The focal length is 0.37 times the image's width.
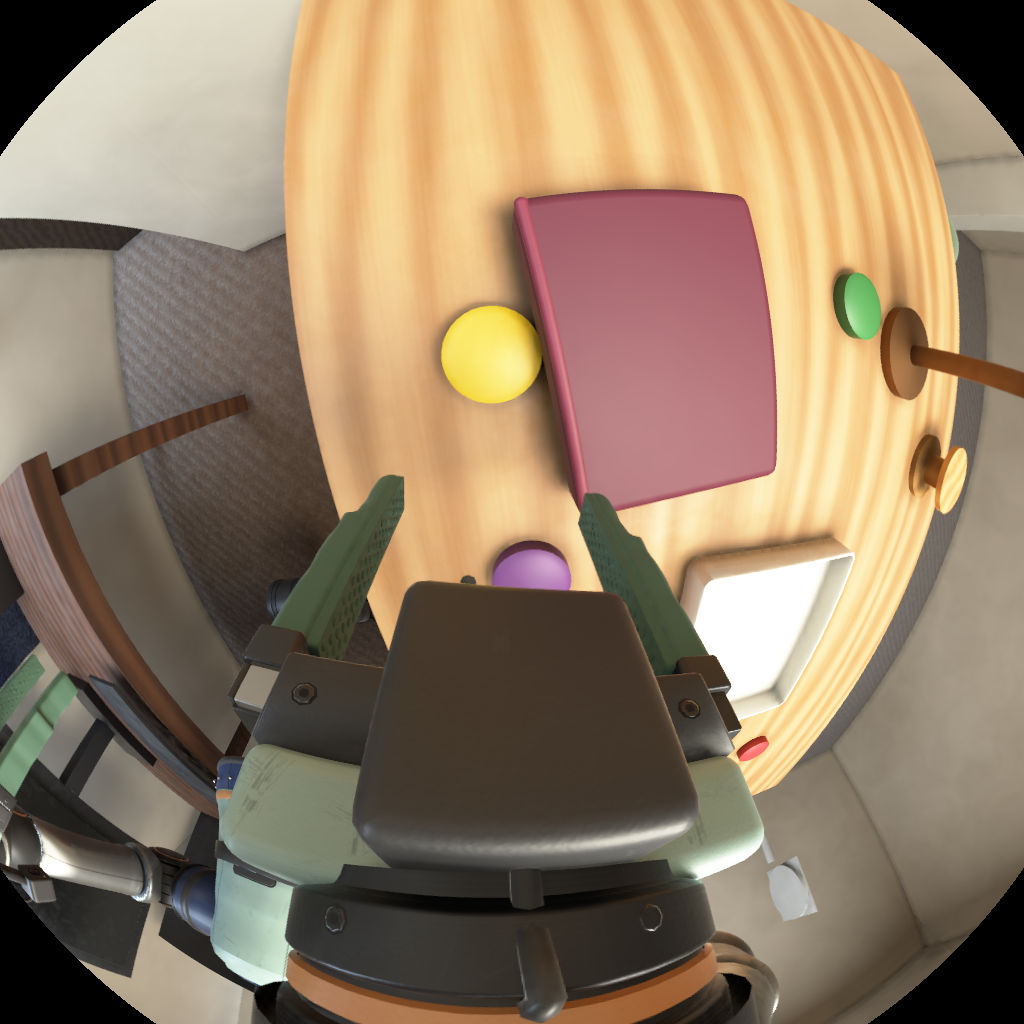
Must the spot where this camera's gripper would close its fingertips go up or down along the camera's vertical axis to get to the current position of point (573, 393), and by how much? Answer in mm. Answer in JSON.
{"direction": "up", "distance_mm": 54}

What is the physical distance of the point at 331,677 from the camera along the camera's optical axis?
5.5 cm

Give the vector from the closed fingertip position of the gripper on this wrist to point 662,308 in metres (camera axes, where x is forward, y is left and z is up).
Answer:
(-0.007, -0.085, 0.098)

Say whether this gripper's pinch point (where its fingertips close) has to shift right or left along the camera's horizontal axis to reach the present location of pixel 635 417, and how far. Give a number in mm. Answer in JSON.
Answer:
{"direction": "right", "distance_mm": 73}

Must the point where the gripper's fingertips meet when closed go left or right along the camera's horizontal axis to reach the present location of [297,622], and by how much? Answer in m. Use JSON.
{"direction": "left", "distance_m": 0.042}

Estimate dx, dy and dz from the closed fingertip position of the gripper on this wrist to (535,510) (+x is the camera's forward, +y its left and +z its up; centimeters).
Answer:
(8.2, -2.4, -0.4)

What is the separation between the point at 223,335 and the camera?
0.80m

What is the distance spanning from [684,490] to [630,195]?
0.17 metres

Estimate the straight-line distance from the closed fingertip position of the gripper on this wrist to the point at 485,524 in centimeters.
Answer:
8.7

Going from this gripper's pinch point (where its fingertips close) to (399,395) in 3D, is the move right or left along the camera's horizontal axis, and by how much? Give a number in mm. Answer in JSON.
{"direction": "left", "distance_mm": 60}

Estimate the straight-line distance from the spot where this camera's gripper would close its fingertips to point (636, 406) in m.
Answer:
0.09

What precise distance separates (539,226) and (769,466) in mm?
193

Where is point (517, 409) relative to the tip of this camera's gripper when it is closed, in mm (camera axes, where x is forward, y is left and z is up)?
(53, -12, 57)

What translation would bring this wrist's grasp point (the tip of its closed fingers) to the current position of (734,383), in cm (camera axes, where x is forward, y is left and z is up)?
(0.9, -13.3, 6.7)

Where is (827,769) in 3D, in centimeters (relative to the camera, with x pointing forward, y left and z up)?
(209.4, -305.9, -249.6)

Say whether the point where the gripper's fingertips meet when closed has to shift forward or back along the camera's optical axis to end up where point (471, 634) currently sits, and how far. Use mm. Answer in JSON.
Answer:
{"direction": "back", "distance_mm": 127}

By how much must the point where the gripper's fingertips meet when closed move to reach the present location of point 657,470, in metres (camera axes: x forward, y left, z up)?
(0.030, -0.089, 0.018)

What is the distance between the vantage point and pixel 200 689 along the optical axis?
3.467 feet

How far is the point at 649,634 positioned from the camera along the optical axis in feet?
0.30

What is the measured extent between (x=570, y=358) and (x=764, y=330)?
4.70 inches
